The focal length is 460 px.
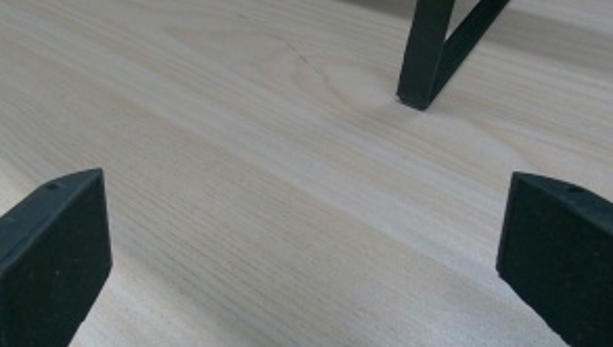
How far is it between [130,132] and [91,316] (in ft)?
0.248

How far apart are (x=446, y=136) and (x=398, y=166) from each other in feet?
0.082

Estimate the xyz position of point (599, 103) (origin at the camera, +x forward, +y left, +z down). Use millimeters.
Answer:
(190, -115, -28)

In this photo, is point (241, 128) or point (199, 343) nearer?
point (199, 343)

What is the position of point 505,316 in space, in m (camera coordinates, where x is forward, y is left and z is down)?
(0.126, -0.052, 0.037)

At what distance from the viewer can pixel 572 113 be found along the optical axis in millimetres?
185

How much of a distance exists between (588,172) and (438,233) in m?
0.062

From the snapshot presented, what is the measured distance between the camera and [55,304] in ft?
0.213

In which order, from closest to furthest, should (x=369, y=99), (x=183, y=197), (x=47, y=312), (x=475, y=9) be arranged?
1. (x=47, y=312)
2. (x=183, y=197)
3. (x=369, y=99)
4. (x=475, y=9)

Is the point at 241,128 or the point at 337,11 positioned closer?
the point at 241,128

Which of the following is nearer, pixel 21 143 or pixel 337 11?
pixel 21 143

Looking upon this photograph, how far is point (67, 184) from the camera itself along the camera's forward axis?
0.075m

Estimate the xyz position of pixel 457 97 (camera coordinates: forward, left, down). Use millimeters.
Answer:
(190, -60, -31)

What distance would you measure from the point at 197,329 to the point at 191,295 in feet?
0.033

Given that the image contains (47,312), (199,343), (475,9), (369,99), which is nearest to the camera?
(47,312)

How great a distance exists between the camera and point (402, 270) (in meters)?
0.134

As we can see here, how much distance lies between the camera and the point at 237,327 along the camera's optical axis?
11.9 centimetres

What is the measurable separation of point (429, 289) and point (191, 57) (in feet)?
0.473

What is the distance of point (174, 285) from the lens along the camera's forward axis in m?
0.127

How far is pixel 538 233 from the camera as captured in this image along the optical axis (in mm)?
89

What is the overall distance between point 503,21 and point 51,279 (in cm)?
23.5

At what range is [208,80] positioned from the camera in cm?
19.4

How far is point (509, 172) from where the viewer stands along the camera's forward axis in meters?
0.162
